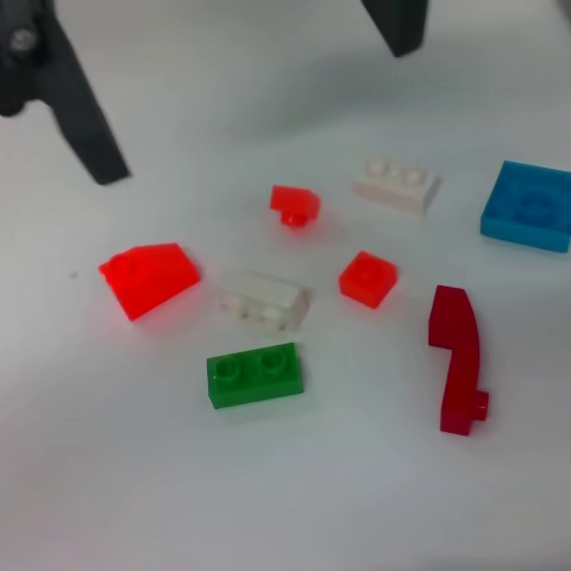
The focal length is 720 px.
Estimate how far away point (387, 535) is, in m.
0.21
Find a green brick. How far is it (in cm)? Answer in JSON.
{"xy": [256, 375], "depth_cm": 24.1}
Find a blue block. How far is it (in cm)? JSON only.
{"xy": [533, 206], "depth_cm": 26.6}
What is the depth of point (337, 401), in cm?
24.1
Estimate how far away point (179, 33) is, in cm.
38.3
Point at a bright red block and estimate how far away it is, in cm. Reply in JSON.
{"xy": [150, 280], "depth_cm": 26.7}
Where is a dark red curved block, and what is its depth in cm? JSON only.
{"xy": [456, 355], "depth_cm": 23.1}
